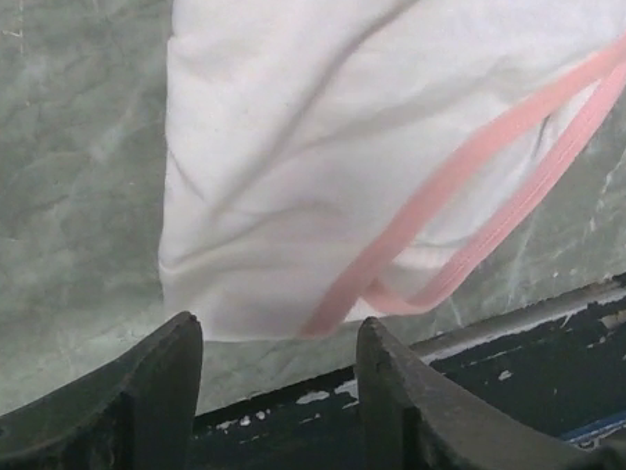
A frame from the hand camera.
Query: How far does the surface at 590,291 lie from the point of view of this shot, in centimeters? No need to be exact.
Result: About 22 cm.
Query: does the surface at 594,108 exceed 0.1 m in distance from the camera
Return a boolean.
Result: True
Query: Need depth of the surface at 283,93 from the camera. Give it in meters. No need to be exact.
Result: It's roughly 0.16 m from the lens.
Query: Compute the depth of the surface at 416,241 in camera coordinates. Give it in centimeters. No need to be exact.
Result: Roughly 19 cm from the viewpoint.
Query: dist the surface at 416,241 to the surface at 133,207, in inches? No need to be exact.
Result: 3 in or so.
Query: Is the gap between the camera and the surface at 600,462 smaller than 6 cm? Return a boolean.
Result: True
